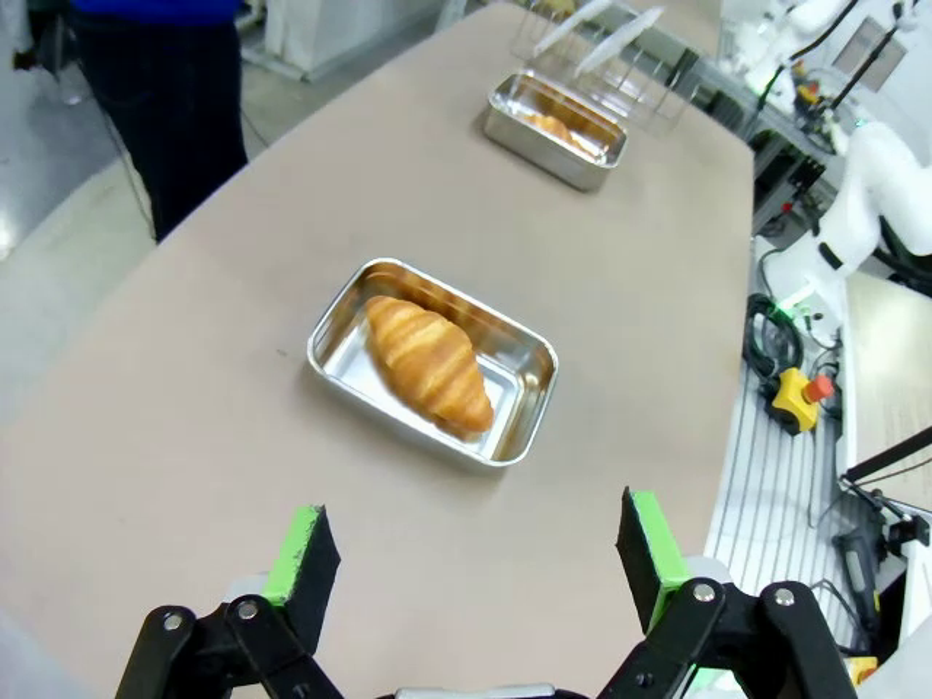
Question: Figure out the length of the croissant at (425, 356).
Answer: 10.9 centimeters

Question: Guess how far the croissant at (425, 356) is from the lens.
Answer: 41.7 centimeters

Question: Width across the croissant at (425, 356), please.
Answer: 7.2 centimeters

